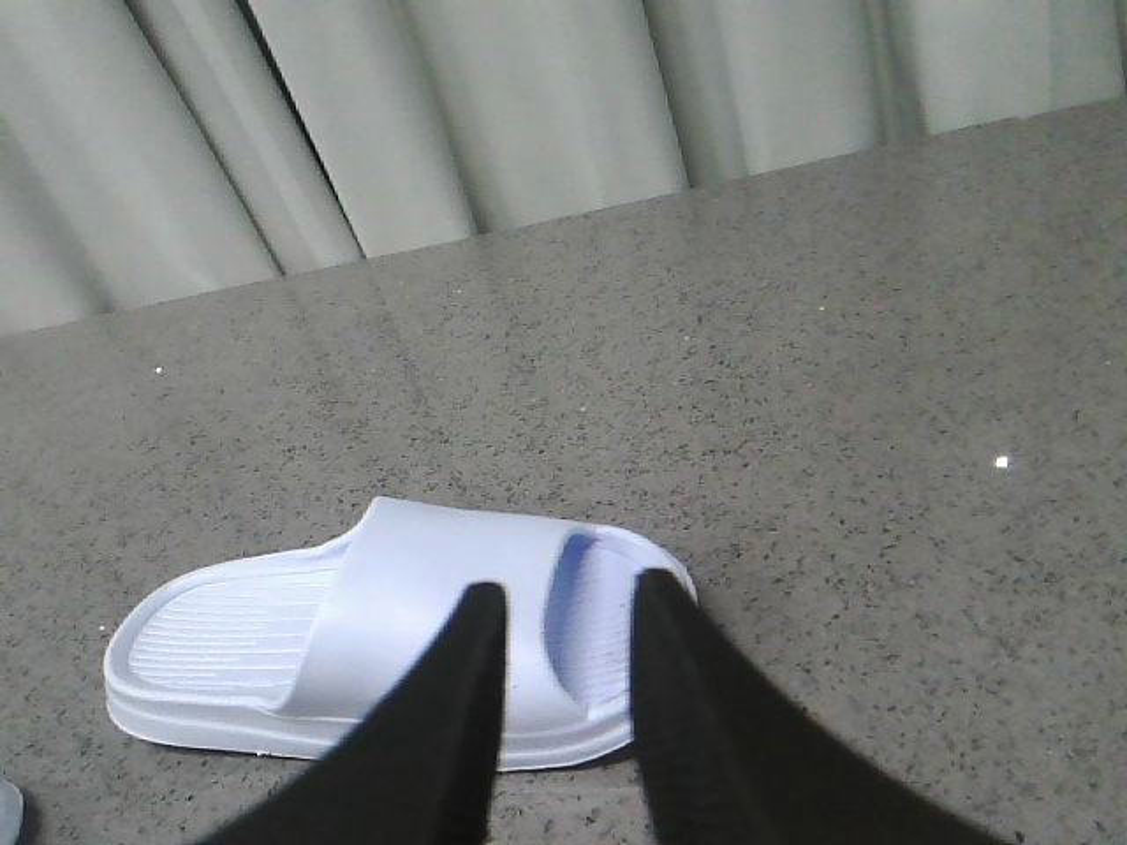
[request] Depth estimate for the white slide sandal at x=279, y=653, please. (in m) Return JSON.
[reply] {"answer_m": 0.332}
